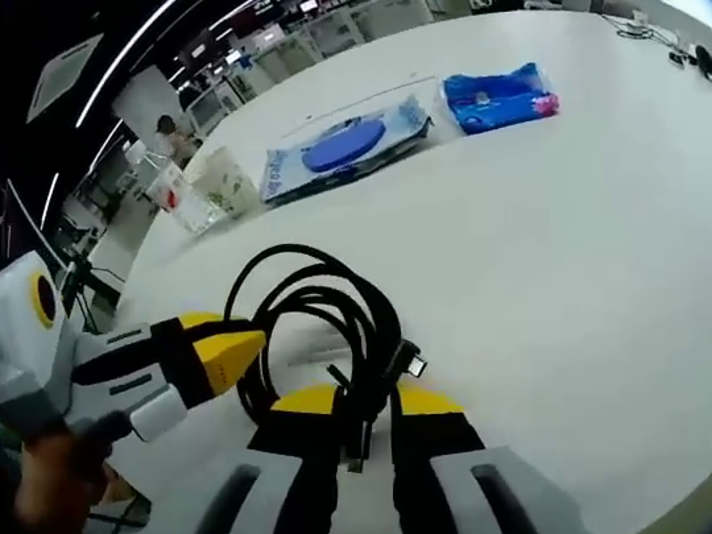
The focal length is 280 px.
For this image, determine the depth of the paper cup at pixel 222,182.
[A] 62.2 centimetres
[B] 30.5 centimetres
[B]
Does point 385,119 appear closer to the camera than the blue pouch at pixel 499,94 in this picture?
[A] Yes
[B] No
[B]
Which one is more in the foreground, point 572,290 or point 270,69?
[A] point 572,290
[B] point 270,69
[A]
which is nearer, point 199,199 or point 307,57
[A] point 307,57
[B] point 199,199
[B]
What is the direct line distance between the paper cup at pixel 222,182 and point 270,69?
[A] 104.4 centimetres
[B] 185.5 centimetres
[B]
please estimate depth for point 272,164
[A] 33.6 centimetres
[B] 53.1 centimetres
[A]
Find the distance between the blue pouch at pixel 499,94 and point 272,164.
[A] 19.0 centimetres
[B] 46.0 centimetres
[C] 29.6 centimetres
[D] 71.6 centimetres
[C]
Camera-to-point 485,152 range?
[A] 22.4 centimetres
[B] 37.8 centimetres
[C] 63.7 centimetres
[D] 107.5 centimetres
[A]
